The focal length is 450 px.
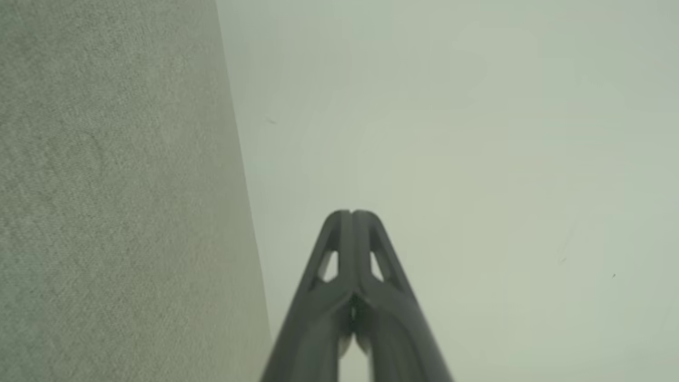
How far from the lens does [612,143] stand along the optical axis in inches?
20.92

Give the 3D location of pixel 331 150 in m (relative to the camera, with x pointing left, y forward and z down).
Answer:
(0.009, 0.567, -0.053)

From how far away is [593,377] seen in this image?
69.9 centimetres

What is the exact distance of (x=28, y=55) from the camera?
6.32 inches

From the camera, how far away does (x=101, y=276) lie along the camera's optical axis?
206mm

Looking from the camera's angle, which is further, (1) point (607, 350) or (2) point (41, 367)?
(1) point (607, 350)

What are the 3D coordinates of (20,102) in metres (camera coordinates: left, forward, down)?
(0.116, 0.157, -0.032)

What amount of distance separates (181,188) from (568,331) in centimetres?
62.5

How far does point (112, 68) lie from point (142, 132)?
42mm

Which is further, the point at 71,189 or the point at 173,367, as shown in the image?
the point at 173,367

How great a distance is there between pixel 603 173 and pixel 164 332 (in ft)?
1.75

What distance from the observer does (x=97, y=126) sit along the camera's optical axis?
0.665 feet

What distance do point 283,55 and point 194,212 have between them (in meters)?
0.26

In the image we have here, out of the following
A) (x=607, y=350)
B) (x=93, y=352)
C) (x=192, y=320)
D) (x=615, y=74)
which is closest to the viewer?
(x=93, y=352)

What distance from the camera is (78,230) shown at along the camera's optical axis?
0.620 ft

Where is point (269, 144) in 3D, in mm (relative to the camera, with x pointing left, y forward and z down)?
(91, 573, -60)

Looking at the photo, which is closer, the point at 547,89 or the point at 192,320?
the point at 192,320

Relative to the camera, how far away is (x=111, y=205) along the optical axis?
21.3cm

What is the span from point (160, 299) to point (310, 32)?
35.6 cm

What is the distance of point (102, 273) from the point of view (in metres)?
0.21

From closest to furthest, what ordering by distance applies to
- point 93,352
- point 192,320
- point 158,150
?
point 93,352
point 158,150
point 192,320

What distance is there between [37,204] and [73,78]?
5.7 centimetres

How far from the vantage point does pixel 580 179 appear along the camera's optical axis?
556 mm
